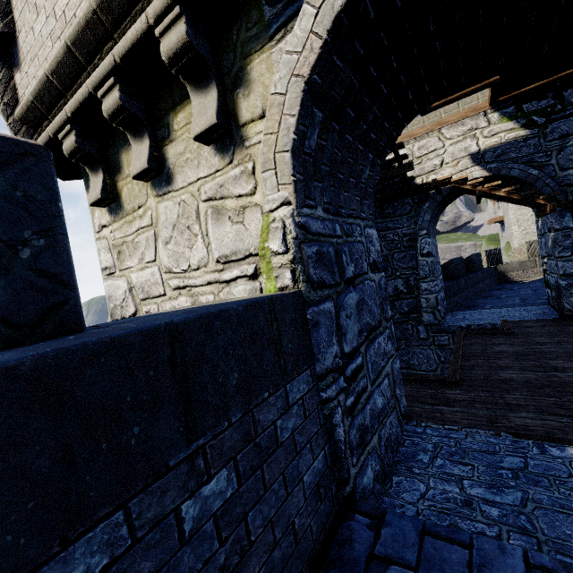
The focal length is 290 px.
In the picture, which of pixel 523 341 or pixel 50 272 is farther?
pixel 523 341

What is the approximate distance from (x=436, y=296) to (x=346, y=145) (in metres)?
7.40

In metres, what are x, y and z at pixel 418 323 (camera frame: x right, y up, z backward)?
(4.30, -1.21, -9.32)

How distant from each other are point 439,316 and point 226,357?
890 cm

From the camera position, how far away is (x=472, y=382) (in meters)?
4.79

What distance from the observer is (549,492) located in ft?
8.25

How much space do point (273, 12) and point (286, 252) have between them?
179 cm

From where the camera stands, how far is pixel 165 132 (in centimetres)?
293

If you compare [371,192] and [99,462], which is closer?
[99,462]

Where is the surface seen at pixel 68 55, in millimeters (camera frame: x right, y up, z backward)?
(-2155, 2279, -2832)

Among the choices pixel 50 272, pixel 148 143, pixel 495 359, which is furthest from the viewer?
pixel 495 359

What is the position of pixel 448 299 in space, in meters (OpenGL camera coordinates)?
(5.96, -0.48, -10.56)

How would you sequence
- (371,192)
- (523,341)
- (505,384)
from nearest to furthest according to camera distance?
1. (371,192)
2. (505,384)
3. (523,341)

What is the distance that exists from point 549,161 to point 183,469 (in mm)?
10072

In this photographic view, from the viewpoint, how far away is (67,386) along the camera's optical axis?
2.88 feet

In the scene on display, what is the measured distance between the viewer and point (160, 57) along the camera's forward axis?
258cm

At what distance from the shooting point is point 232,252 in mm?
2619

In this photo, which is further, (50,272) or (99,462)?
(50,272)

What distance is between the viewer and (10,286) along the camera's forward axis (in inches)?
49.9

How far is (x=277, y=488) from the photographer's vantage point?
1.61m

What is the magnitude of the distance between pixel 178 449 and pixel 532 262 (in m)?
20.7

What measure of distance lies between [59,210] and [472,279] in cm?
1478

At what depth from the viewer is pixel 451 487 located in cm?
275
